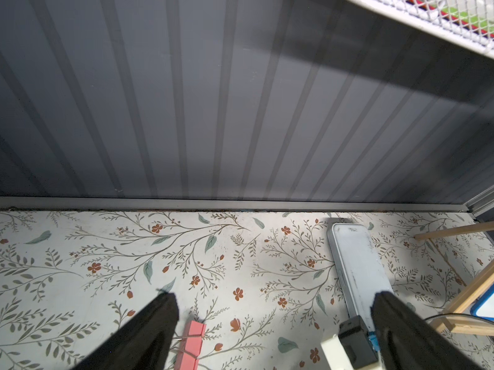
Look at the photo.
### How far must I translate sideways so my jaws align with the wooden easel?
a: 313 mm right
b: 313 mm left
a

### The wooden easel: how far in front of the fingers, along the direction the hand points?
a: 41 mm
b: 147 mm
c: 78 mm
b

